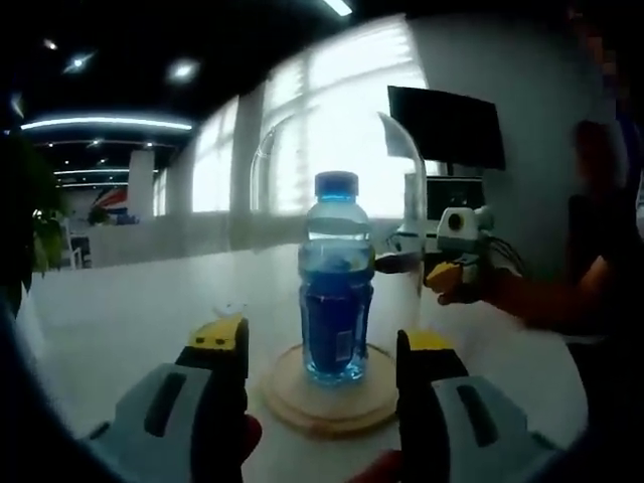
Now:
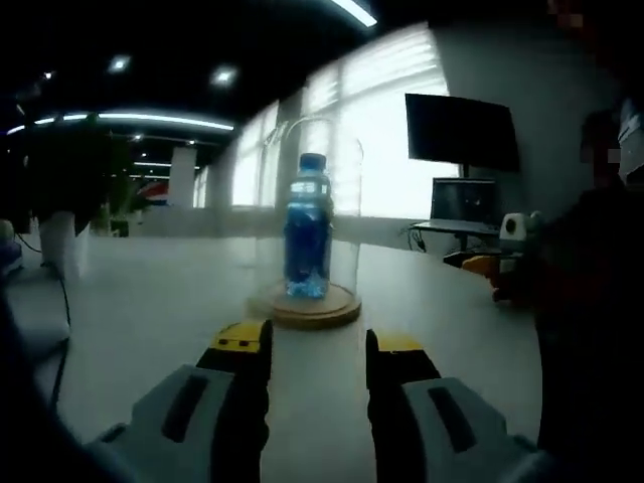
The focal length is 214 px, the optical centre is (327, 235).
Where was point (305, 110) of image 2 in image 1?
[267, 104]
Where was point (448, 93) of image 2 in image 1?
[427, 86]
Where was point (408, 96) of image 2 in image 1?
[390, 88]
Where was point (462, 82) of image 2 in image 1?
[441, 75]
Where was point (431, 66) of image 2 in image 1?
[407, 59]
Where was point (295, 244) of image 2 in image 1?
[327, 322]
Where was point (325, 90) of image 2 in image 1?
[289, 83]
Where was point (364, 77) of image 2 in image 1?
[333, 69]
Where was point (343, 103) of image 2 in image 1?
[309, 96]
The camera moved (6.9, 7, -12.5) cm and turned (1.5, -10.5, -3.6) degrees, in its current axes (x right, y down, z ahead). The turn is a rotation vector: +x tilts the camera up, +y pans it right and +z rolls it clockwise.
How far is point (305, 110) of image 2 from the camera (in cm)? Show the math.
Same point in image 1: (267, 104)
Lens distortion: too large to triangulate
Depth by eye ≈ 244.5 cm
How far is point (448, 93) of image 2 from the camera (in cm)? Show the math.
Same point in image 1: (427, 86)
Lens distortion: too large to triangulate
Depth by eye ≈ 113.0 cm
